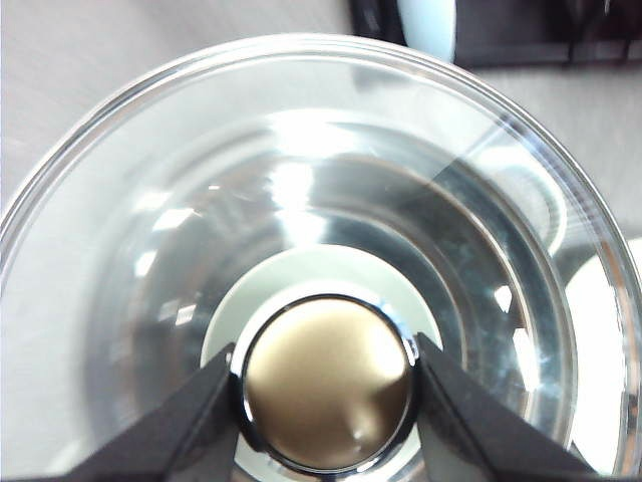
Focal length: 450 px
Between the point at 521,79 and the point at 36,420, the one more in the foreground is the point at 36,420.
Between the point at 297,439 and the point at 151,77, the one more in the foreground is the point at 297,439.
Between the point at 192,107 and the point at 423,373, the one more in the foreground is the point at 423,373.
From the viewpoint of this photo, the point at 375,69 is 181mm away.
